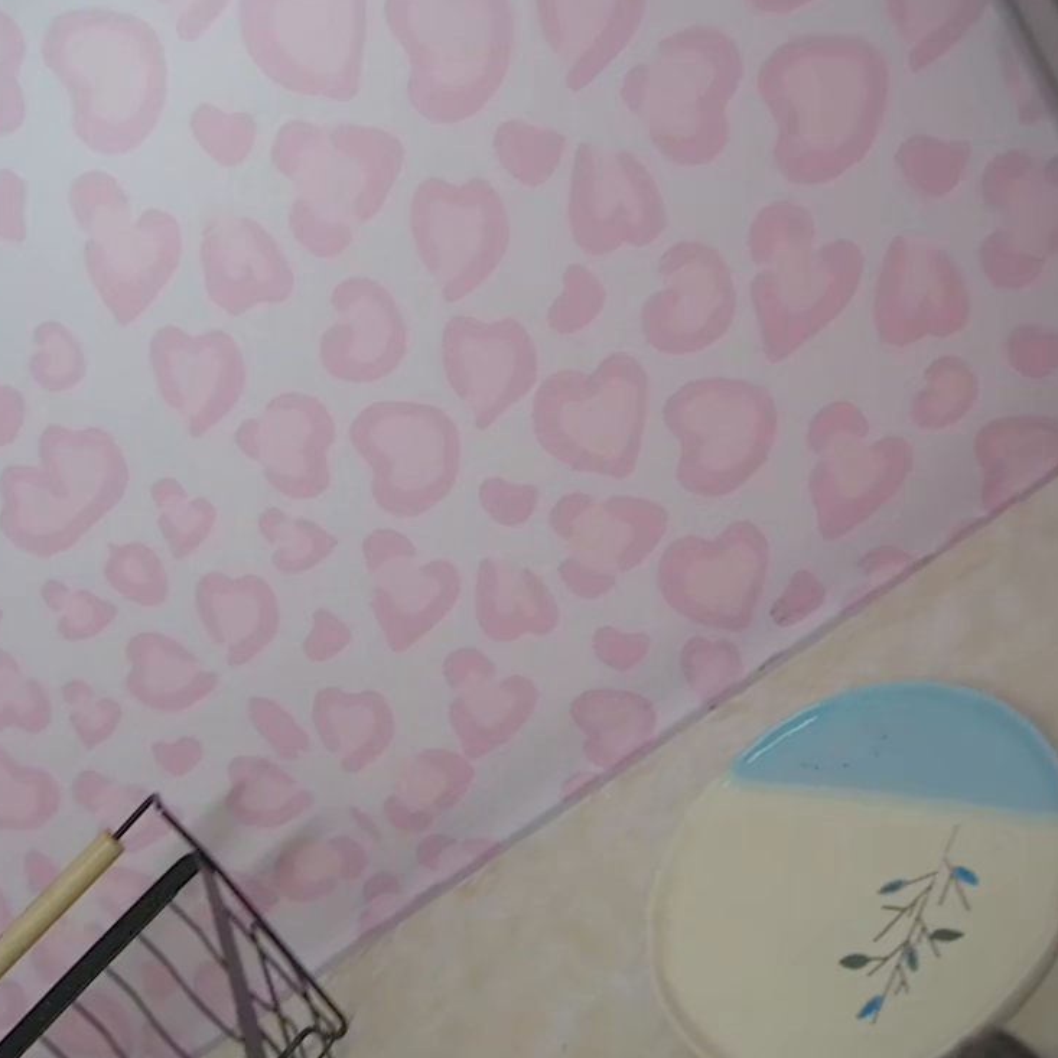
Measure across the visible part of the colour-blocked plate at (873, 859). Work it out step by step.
Physical size ≈ 20.7 cm
Opposite edges: (675, 1024), (1055, 753)
Size in pixels = sqrt((1055 - 675)^2 + (1024 - 753)^2) = 467 px
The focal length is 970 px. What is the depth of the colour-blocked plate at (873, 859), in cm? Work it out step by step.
Depth = focal length * physical size / size in pixels = 970 * 20.7 / 467 = 43.0 cm
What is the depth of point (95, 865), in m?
0.602
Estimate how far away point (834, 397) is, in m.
0.588
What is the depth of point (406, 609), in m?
0.654
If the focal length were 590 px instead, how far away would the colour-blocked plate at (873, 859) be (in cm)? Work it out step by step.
Depth = focal length * physical size / size in pixels = 590 * 20.7 / 467 = 26.2 cm
